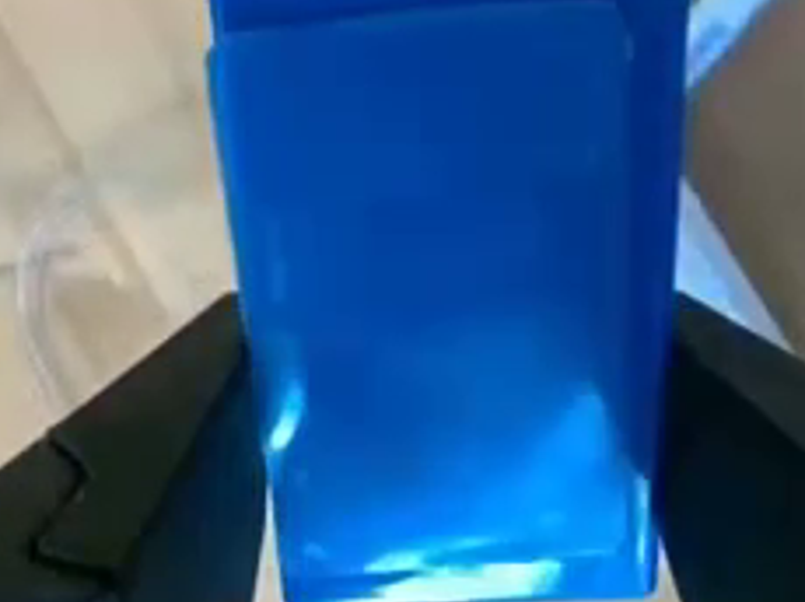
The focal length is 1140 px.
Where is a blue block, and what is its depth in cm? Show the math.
Position in the image: (446, 64)
Endpoints: (239, 260), (673, 242)
Size in pixels = sqrt((673 - 239)**2 + (260 - 242)**2) = 434 px
Real size ~ 3.3 cm
Depth = focal length * real size / size in pixels = 1140 * 3.3 / 434 = 8.7 cm
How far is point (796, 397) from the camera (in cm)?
8.1
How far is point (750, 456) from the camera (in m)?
0.080
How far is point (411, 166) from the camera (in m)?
0.084
